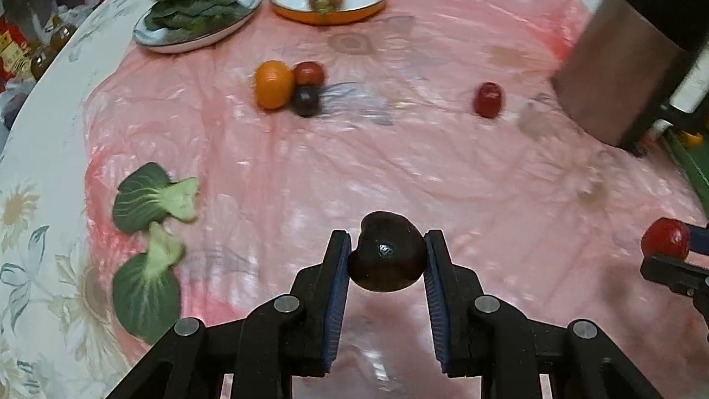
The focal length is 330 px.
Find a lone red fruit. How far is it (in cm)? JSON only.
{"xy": [489, 100], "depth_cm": 30.7}
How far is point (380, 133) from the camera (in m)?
0.286
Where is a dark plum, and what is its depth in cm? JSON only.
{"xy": [305, 100], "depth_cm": 28.7}
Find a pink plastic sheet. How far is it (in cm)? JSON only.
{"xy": [409, 135], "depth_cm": 28.7}
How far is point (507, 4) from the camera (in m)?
0.476
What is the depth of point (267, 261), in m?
0.206
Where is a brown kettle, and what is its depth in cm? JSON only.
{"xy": [637, 49], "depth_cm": 25.7}
